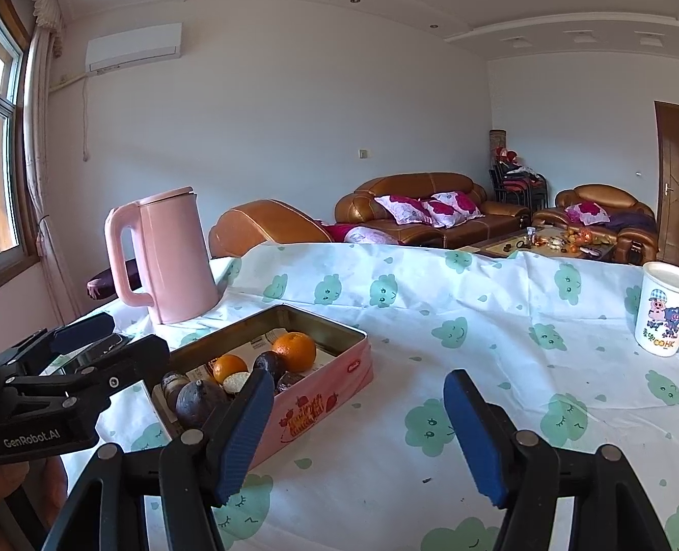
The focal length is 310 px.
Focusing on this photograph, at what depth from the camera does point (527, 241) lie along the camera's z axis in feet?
5.774

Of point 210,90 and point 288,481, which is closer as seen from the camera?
point 288,481

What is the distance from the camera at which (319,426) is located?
0.242 m

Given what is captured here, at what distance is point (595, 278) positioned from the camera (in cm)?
34.3

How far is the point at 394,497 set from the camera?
0.166 metres

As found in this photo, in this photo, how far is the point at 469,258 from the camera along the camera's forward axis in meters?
0.446

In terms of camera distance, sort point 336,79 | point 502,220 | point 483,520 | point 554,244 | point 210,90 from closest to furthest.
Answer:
point 483,520
point 554,244
point 210,90
point 336,79
point 502,220

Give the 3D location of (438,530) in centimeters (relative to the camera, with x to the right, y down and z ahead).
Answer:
(5.8, 15.5, 13.6)

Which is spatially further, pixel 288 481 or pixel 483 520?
pixel 288 481

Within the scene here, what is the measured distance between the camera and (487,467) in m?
0.067

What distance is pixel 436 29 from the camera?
2883mm

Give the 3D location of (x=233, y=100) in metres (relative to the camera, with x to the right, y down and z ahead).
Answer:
(-0.895, -1.456, 2.196)

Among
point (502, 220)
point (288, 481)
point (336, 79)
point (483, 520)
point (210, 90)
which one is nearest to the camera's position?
point (483, 520)

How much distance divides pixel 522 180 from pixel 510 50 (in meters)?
2.014

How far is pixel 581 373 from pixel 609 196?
381.7 cm

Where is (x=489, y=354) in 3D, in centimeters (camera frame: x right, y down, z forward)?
(16.2, 8.4, 30.3)

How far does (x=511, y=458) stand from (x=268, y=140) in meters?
2.752

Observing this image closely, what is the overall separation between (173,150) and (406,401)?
249.1cm

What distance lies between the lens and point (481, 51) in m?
3.311

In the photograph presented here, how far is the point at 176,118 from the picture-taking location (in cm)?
199.0

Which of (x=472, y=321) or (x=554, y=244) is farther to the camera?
(x=554, y=244)

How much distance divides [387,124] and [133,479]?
346.8 centimetres

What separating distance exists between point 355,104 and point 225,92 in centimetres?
128.6
